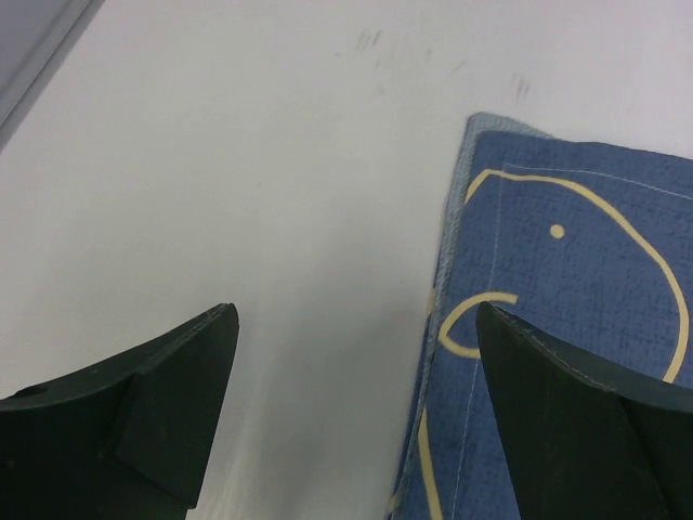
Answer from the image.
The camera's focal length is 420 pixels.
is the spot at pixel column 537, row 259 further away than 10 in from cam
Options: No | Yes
No
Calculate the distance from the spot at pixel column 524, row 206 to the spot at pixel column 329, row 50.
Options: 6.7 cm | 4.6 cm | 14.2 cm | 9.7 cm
14.2 cm
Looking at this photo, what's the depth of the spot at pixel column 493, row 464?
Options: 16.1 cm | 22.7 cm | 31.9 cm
16.1 cm
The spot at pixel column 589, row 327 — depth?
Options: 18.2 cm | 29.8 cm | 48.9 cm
18.2 cm
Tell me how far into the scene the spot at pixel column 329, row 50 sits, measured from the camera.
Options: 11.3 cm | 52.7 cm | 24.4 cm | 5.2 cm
24.4 cm
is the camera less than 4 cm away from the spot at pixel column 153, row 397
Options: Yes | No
No
